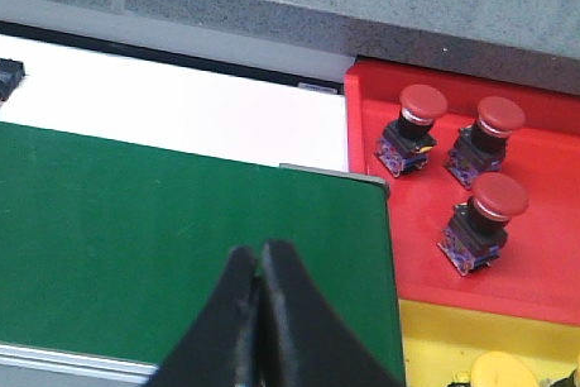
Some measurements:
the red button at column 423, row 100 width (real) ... 0.036 m
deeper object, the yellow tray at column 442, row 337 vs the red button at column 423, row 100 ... the red button
